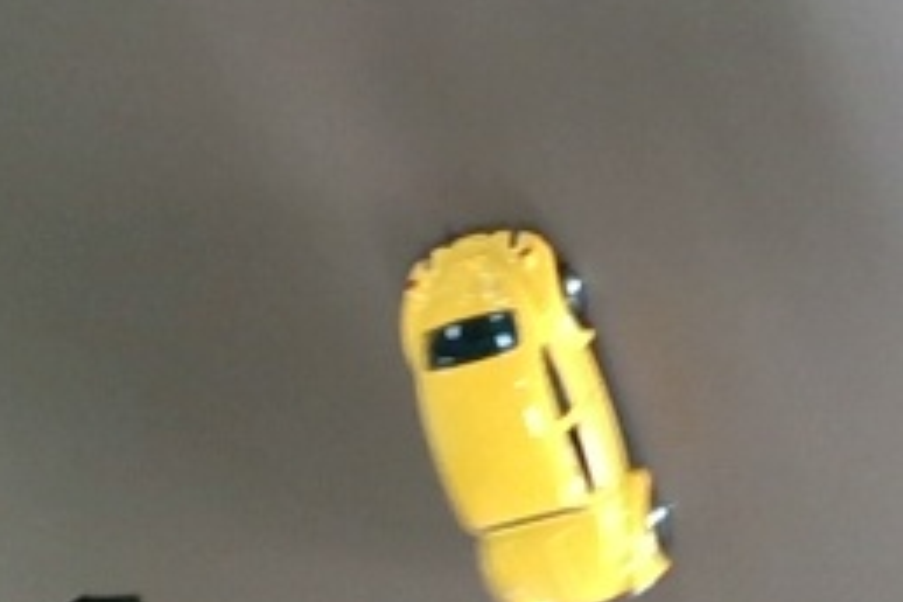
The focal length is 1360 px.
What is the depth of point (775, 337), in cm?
36.0
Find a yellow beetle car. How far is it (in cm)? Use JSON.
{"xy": [544, 481], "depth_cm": 33.9}
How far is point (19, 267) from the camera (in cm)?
38.8
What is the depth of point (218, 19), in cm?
36.4
